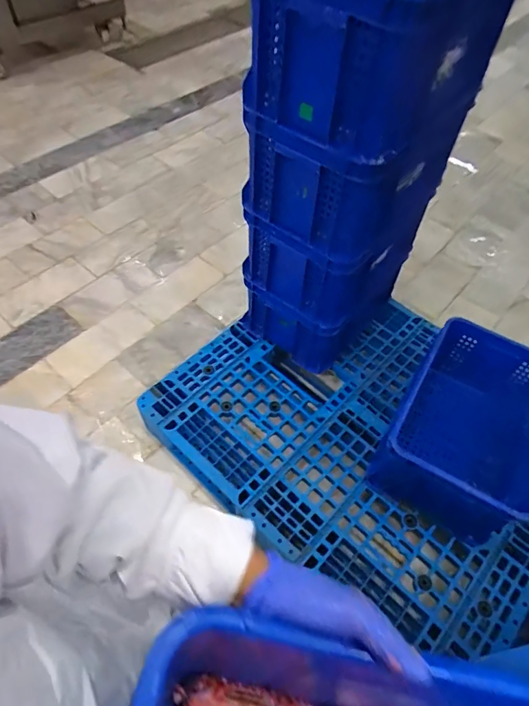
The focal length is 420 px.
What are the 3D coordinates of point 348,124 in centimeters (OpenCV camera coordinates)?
(15.3, -41.4, 79.1)

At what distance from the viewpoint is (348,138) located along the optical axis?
0.804 metres

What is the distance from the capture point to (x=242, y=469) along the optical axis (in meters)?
1.211

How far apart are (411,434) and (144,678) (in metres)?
1.167

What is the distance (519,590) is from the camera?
1.036 meters

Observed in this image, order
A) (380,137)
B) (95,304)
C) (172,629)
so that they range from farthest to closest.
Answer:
1. (95,304)
2. (380,137)
3. (172,629)

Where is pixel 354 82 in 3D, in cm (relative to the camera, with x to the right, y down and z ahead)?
(15.2, -45.6, 73.6)

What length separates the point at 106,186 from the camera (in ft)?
6.721

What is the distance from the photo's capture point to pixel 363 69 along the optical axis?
28.48 inches

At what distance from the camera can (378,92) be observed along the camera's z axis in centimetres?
73.7

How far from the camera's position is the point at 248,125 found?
37.22 inches

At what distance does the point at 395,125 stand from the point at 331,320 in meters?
0.522

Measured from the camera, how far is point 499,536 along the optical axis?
110.3 centimetres

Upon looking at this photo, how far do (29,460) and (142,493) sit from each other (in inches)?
3.29

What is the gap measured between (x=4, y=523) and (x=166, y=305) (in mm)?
1604

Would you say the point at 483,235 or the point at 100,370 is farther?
the point at 483,235

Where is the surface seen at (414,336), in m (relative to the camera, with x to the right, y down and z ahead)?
(0.530, -0.054, 1.504)

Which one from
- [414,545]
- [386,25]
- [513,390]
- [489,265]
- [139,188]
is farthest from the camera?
[139,188]

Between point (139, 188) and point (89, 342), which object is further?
point (139, 188)

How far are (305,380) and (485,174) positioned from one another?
1.790 m

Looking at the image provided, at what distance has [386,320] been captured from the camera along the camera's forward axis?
150.4 centimetres

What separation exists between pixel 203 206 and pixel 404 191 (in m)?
1.386
